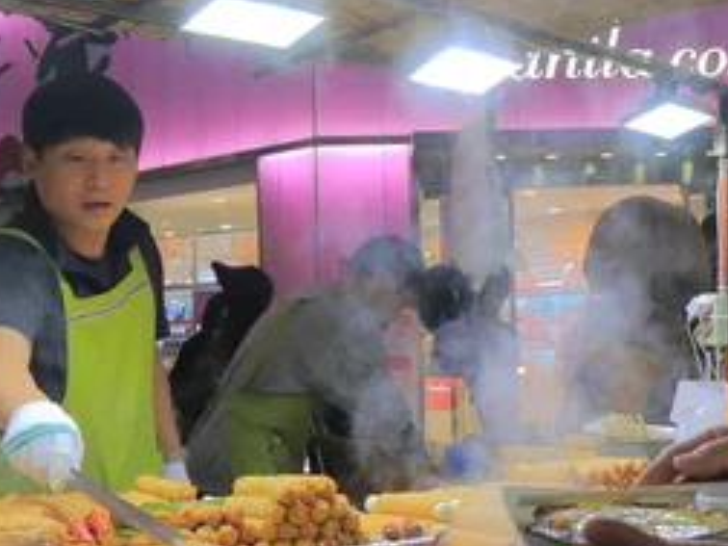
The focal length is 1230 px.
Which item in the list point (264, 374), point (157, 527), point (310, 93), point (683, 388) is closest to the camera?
point (157, 527)

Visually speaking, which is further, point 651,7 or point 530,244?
point 530,244

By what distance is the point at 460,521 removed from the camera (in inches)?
122

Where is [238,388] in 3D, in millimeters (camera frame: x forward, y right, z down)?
(4896, -500, 463)

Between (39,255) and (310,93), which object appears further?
(310,93)

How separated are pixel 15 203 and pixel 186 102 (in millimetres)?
6624

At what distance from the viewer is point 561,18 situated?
593cm

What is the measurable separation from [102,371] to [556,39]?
250cm

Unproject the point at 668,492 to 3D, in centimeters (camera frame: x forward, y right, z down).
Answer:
(159, 40, 29)

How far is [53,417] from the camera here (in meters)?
2.98

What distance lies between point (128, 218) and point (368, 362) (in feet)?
3.78

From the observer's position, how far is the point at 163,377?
479 centimetres

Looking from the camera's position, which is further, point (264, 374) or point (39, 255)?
point (264, 374)

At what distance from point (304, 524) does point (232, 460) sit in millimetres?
1728

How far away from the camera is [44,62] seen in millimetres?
11087

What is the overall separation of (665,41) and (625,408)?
16.7ft

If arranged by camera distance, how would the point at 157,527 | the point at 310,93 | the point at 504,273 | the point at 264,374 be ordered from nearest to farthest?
1. the point at 157,527
2. the point at 264,374
3. the point at 504,273
4. the point at 310,93

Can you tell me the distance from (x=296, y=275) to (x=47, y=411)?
7.38 meters

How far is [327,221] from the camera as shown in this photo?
10321 millimetres

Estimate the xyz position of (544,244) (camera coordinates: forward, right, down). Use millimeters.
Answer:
(10632, 1569, -247)

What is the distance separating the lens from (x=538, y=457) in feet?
16.0

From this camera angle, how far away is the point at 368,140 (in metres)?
10.4

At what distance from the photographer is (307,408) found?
4925mm
